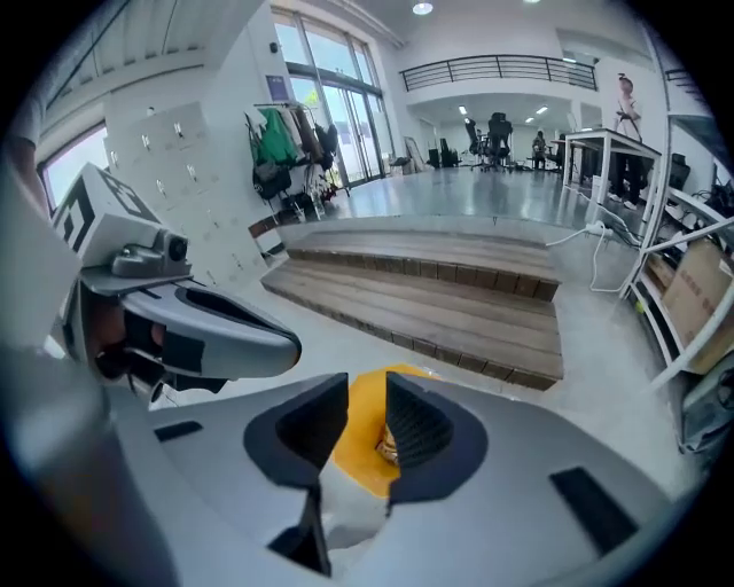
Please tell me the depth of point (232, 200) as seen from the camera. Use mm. 1260mm
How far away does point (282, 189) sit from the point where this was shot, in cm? 179.1cm
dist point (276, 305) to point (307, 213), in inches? 53.4in
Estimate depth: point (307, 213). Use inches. 77.8in
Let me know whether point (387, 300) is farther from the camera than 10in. yes
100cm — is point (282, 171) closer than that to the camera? no
